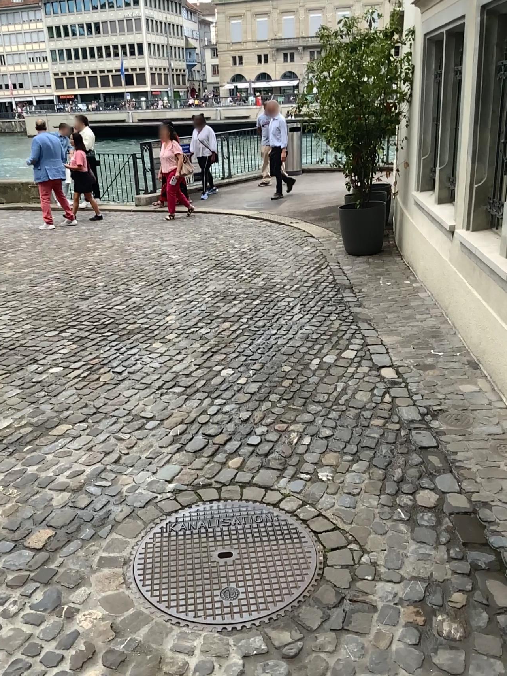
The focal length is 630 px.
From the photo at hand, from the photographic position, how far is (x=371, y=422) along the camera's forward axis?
11.2 feet

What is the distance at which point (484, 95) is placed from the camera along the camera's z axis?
4.22 m

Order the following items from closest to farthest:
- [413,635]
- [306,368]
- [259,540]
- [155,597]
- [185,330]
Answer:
[413,635], [155,597], [259,540], [306,368], [185,330]

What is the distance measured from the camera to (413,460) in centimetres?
300

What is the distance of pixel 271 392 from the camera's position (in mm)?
3827

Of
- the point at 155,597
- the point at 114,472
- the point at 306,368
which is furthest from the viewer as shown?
the point at 306,368

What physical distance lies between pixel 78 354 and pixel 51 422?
1077mm

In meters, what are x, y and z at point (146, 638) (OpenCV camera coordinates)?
(-0.34, 0.96, 2.00)

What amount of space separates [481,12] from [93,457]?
3.68m

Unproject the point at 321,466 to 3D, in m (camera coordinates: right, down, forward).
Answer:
(0.32, 0.61, 2.99)

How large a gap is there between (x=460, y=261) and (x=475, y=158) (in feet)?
2.37

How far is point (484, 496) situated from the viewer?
8.88ft

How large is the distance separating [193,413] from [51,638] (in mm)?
1696

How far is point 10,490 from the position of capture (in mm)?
2835

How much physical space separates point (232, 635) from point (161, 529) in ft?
2.13

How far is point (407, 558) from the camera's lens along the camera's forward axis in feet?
7.66

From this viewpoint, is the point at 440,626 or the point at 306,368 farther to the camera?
the point at 306,368

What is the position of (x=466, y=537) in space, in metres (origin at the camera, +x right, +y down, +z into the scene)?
(0.82, 0.77, 2.45)

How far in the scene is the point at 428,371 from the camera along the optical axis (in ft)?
13.2

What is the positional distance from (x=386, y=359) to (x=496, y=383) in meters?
0.78

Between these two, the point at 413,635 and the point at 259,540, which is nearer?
the point at 413,635

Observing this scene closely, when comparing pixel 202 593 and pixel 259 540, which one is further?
pixel 259 540

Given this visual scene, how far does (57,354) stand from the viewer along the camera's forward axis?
4.50m
